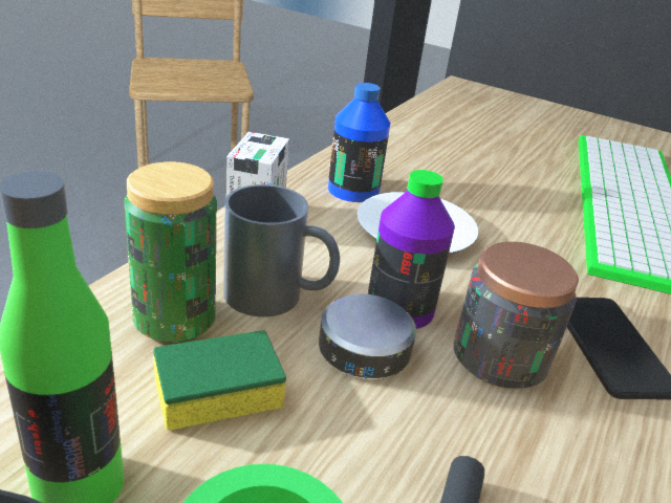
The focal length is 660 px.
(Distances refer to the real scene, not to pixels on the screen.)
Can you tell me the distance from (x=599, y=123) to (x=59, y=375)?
43.39 inches

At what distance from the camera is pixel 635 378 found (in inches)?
23.45

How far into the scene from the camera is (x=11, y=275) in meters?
2.07

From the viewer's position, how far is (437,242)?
0.58 metres

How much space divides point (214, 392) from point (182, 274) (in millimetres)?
105

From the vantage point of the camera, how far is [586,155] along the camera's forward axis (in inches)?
40.42

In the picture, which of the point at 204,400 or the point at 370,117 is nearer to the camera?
the point at 204,400

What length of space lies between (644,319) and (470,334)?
0.24 m

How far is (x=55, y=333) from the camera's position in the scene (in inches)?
13.72

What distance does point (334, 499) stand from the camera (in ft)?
1.33

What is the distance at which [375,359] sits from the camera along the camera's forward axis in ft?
1.81

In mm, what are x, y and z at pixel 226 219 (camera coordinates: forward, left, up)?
(591, 98, 29)

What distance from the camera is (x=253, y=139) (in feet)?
2.44

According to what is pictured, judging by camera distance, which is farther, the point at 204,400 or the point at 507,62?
the point at 507,62

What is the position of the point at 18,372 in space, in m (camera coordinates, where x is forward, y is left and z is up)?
(0.356, 0.174, -0.066)

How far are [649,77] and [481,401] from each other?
0.88 metres
